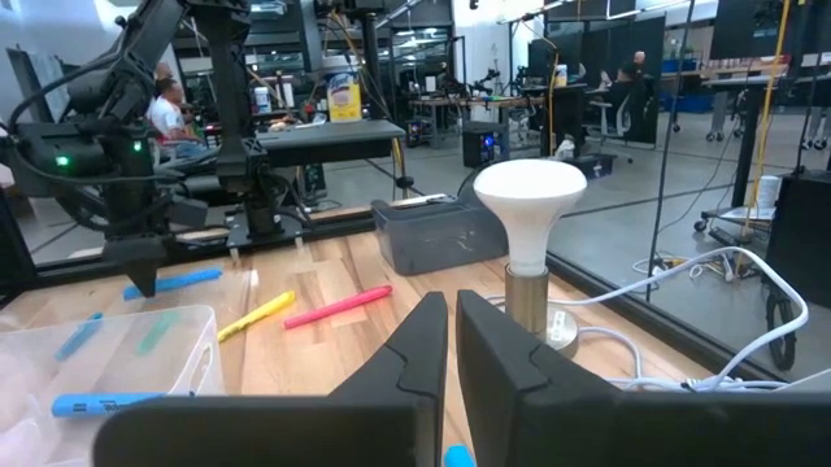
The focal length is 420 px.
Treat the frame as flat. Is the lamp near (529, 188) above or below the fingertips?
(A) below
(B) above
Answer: B
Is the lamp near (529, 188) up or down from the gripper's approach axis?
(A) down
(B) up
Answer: A
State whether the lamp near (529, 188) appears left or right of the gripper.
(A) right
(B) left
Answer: A
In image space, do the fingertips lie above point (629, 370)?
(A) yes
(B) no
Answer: A
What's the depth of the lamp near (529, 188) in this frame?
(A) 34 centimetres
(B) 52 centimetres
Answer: A
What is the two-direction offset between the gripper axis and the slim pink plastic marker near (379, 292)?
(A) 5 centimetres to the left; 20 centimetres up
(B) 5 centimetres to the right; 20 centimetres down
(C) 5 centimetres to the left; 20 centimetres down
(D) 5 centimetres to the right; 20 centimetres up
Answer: C
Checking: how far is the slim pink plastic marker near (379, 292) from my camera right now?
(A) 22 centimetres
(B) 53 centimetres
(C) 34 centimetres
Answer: B
